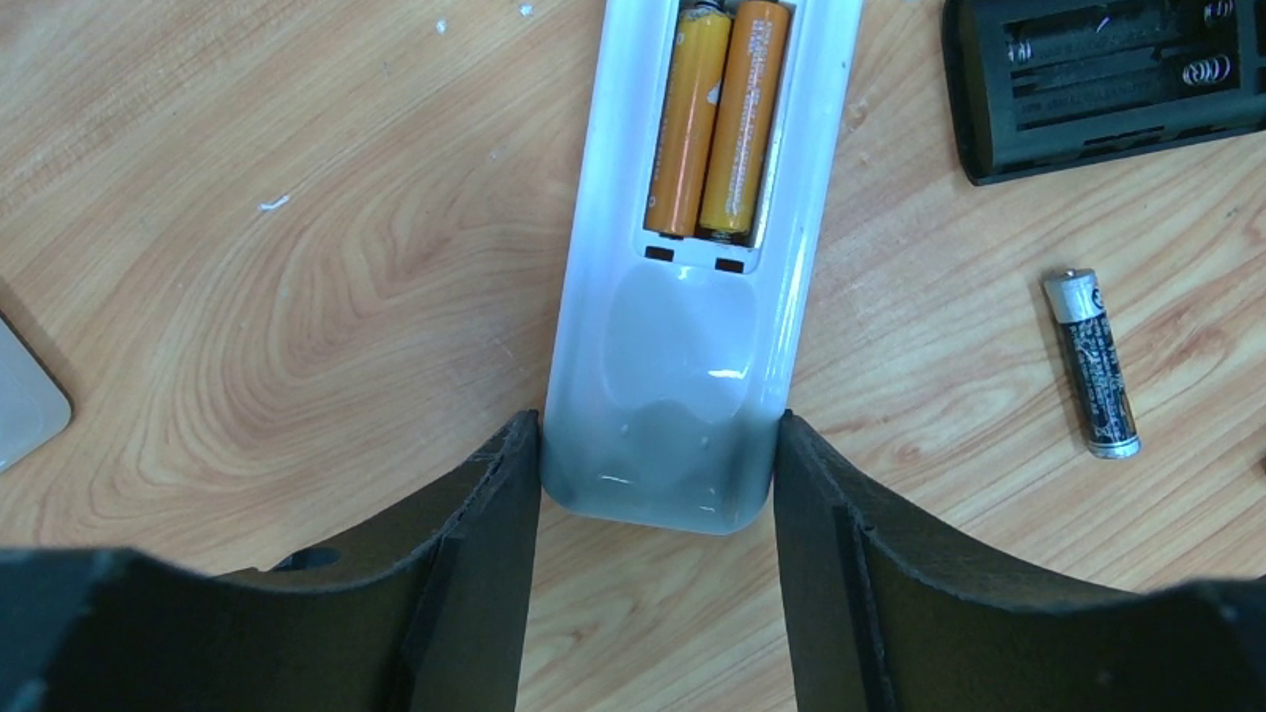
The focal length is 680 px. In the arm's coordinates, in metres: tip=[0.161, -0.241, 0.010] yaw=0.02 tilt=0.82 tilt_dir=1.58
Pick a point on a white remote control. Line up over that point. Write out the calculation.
White remote control: at (679, 343)
Spot straight below the gripper: (659, 428)
Offset right in the picture ≈ 0.003 m
Offset up in the picture ≈ 0.019 m
Picture right, in the arm's axes = (cos(yaw), sin(yaw)) = (cos(0.02), sin(0.02)) = (1.000, 0.020)
Picture up, in the arm's axes = (-sin(yaw), cos(yaw)) = (-0.020, 1.000)
Move = offset right × picture right + offset up × picture up = 0.003 × (1.000, 0.020) + 0.019 × (-0.020, 1.000) = (0.003, 0.019) m
New position = tip + move = (0.161, -0.241) + (0.003, 0.019) = (0.164, -0.222) m
Distance to move = √(0.003² + 0.019²) = 0.019 m
Lined up already (within 0.02 m)? 0.019 < 0.02, so yes
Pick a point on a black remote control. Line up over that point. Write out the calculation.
Black remote control: at (1121, 59)
Spot straight below the gripper: (659, 428)
Offset right in the picture ≈ 0.096 m
Offset up in the picture ≈ 0.079 m
Picture right, in the arm's axes = (cos(yaw), sin(yaw)) = (cos(0.02), sin(0.02)) = (1.000, 0.020)
Picture up, in the arm's axes = (-sin(yaw), cos(yaw)) = (-0.020, 1.000)
Move = offset right × picture right + offset up × picture up = 0.096 × (1.000, 0.020) + 0.079 × (-0.020, 1.000) = (0.094, 0.081) m
New position = tip + move = (0.161, -0.241) + (0.094, 0.081) = (0.255, -0.160) m
Distance to move = √(0.094² + 0.081²) = 0.124 m
Lined up already (within 0.02 m)? 0.124 ≥ 0.02, so no
